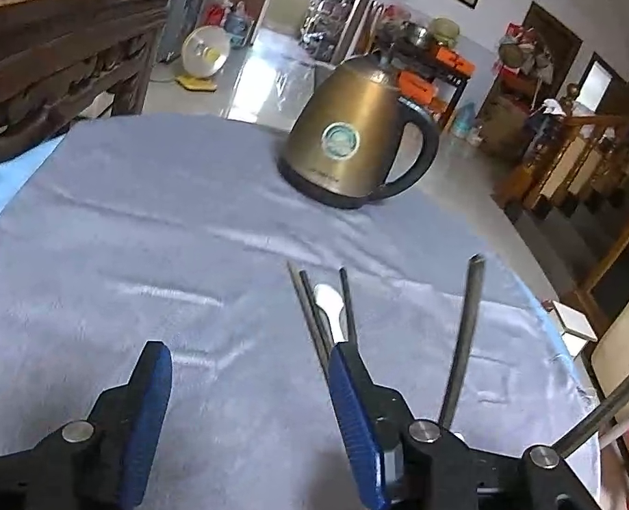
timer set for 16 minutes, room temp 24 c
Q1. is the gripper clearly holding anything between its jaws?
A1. no, the space between its open jaws looks empty.

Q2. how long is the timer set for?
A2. 16 minutes

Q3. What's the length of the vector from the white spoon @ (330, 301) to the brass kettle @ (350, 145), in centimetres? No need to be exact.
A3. 24

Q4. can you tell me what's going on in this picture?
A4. a gripper is over a table covered with a grey cloth, with a gold and black kettle, a white spoon and some dark sticks in view, and a cluttered room with a staircase behind.

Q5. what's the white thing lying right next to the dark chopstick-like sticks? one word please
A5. spoon

